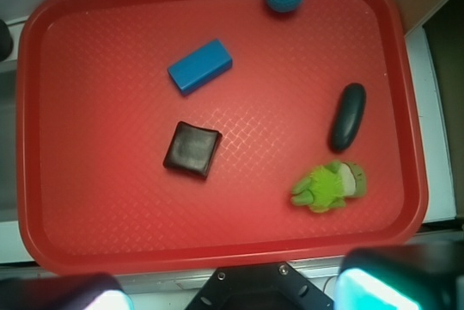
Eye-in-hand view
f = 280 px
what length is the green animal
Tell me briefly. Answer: The length of the green animal is about 73mm.
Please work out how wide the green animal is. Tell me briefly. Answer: The estimated width of the green animal is 42mm.
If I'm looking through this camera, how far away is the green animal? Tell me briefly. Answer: The green animal lies at roughly 258mm from the camera.
